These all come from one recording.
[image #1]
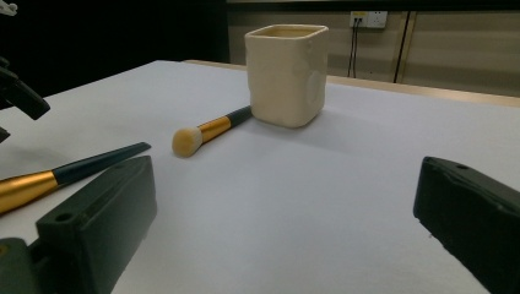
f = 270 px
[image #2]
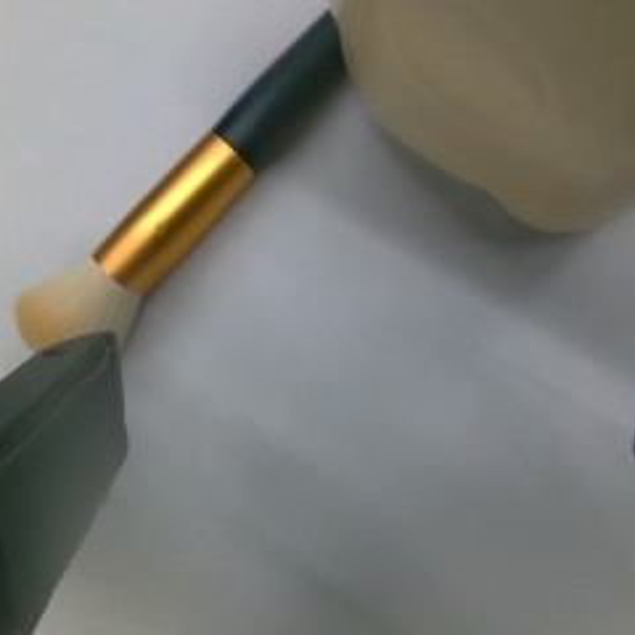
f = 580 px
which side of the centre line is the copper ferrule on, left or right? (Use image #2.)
left

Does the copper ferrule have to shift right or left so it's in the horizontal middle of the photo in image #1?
right

